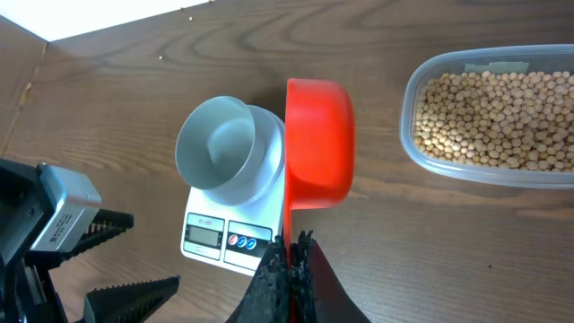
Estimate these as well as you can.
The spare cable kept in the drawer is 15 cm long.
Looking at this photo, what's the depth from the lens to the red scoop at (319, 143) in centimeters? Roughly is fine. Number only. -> 10
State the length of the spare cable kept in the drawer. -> 15 cm
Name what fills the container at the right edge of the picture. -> Small, round, beige dried beans
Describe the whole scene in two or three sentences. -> A red scoop is held by black gripper fingers above a brown wooden surface. Below it is a white digital scale with a grey cup on top, and to the right is a grey container of small, round, beige beans. Part of another black gripper shows at the left edge.
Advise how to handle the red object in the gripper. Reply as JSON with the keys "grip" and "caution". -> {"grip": "hold it firmly by the thin handle", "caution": "keep the hollow end level when it is loaded so nothing spills"}
